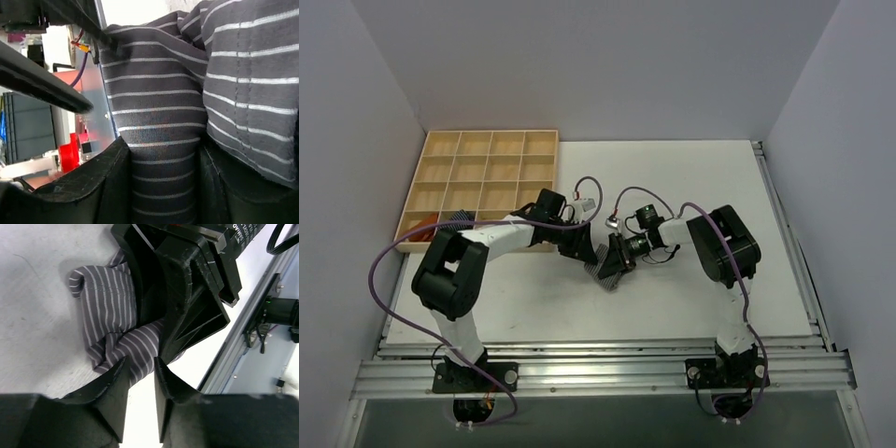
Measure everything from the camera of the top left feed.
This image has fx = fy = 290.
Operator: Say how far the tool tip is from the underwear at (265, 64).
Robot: 86 millimetres.
